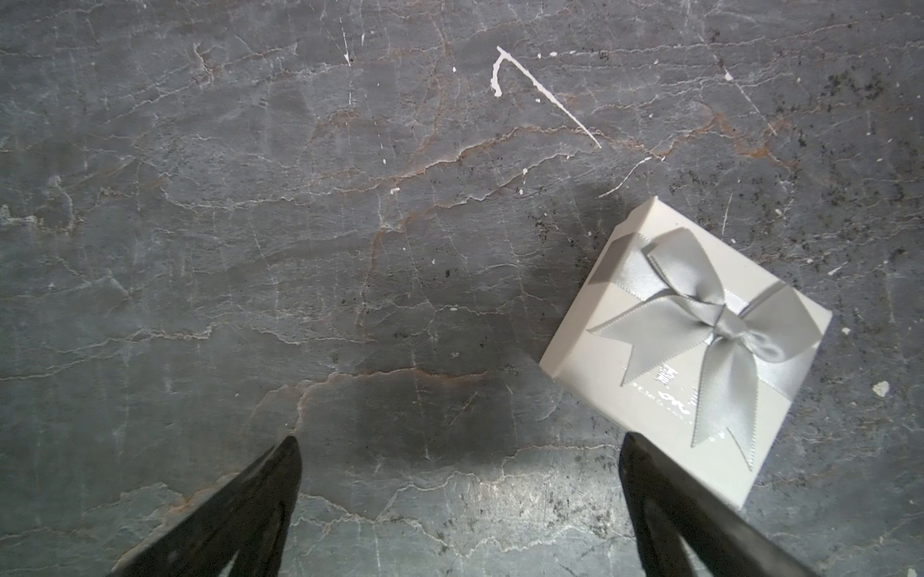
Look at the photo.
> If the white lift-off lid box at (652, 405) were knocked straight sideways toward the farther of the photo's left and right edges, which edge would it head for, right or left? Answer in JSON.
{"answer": "left"}
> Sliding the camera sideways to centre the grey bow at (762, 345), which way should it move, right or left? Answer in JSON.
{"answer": "right"}
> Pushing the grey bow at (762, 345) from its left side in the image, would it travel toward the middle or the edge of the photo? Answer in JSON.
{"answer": "the edge"}
